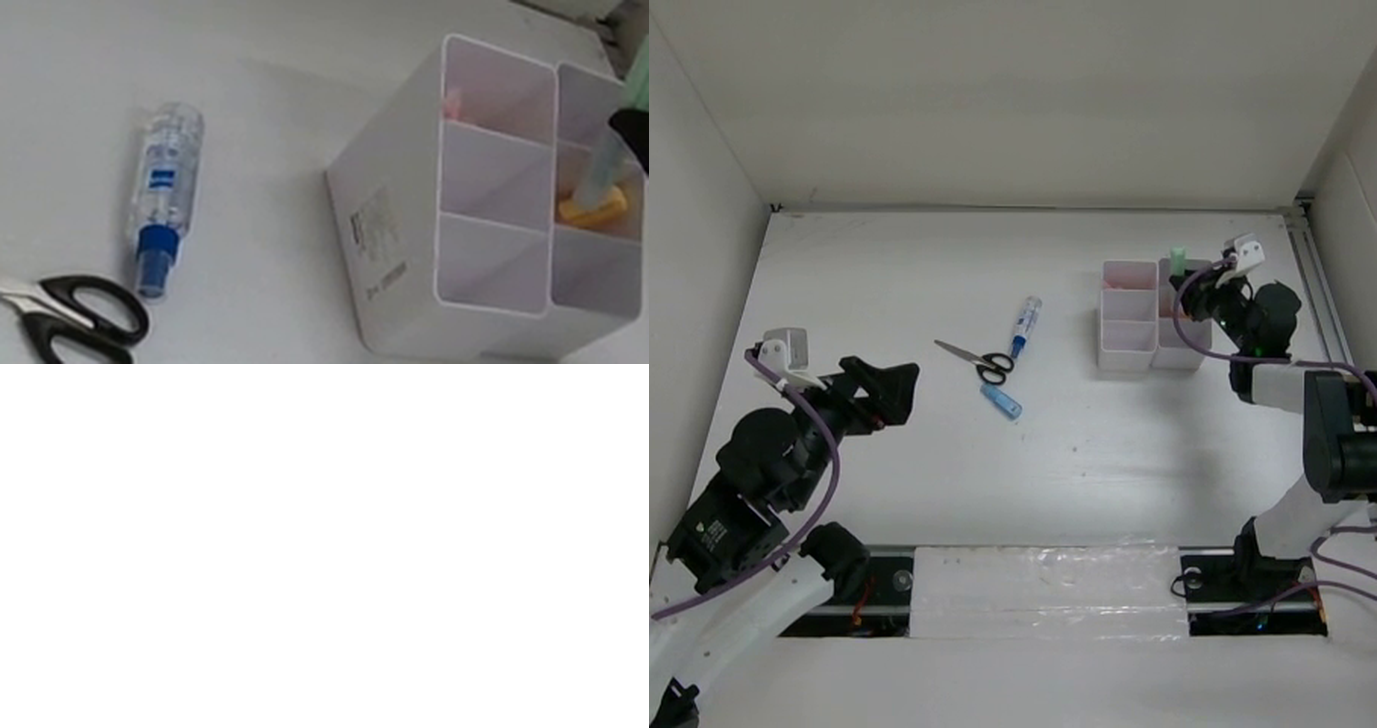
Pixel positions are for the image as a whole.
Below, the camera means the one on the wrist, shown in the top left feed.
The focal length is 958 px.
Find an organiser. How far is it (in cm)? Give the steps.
Pixel: (406, 245)
Edges: (485, 42), (485, 355)
Size in the image = 355 − 42 = 313 px
Real size ≈ 19.4 cm
Distance from the camera = focal length × real size / size in the image = 958 × 19.4 / 313 = 59.4 cm
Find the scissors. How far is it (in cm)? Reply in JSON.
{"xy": [15, 291], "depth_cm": 48.1}
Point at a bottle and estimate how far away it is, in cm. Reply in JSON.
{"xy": [166, 189], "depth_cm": 53.1}
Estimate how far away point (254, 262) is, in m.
0.580
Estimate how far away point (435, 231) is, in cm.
54.3
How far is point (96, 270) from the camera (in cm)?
51.8
